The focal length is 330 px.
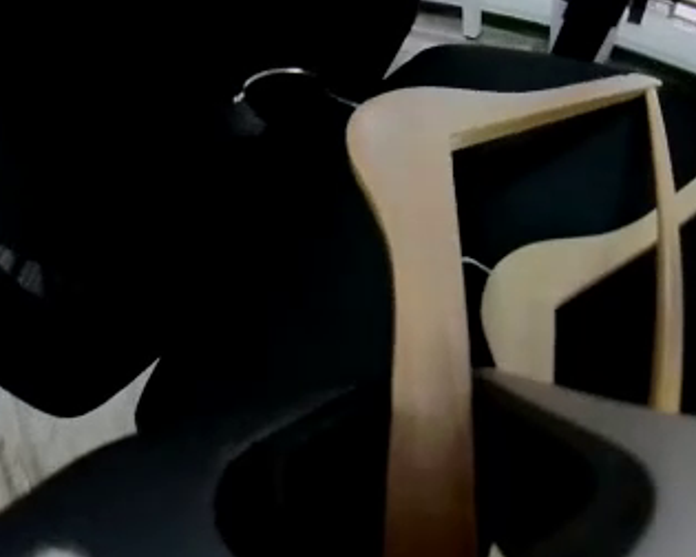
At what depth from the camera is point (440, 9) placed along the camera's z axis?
1088mm

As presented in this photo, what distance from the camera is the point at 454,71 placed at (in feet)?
0.930

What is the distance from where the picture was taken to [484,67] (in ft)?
0.893

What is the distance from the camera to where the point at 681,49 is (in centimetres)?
59.5

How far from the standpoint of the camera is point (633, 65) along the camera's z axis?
0.707 m
